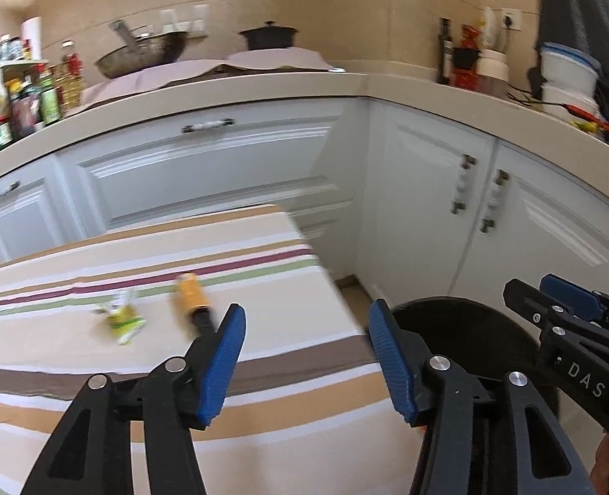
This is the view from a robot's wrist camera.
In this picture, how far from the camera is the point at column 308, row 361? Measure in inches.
7.9in

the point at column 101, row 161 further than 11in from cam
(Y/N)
Y

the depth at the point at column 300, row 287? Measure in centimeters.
26.8cm

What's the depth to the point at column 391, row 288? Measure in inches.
32.4in

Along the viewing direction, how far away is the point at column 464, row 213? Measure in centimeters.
48.4cm

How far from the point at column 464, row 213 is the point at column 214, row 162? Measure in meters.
0.568m

